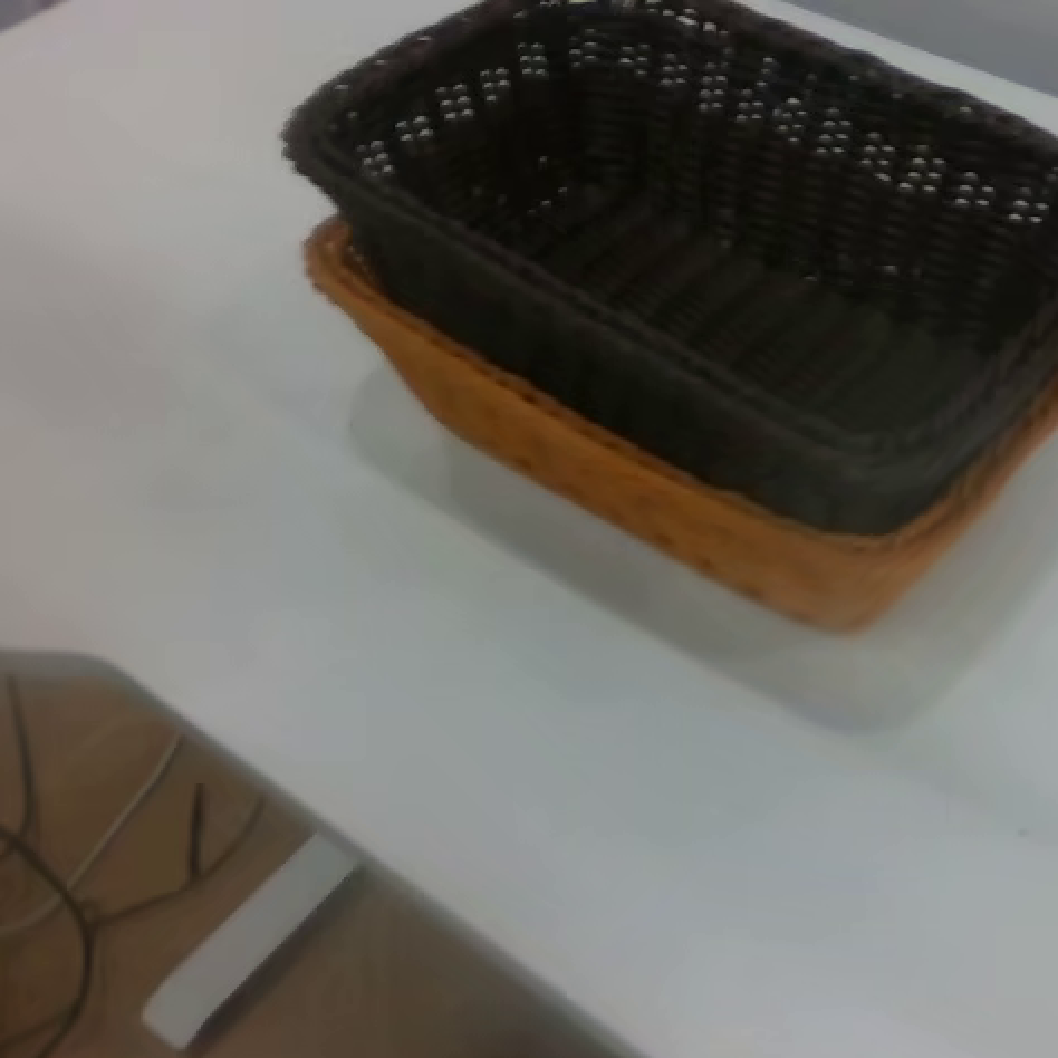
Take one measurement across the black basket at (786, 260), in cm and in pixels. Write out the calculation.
Actual size: about 28.6 cm
Edge pixels: (344, 76), (1047, 379)
Size in pixels = sqrt((1047 - 344)^2 + (379 - 76)^2) = 766 px
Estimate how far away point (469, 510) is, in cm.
56.7
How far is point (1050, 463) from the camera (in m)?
0.583
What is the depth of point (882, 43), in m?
0.829
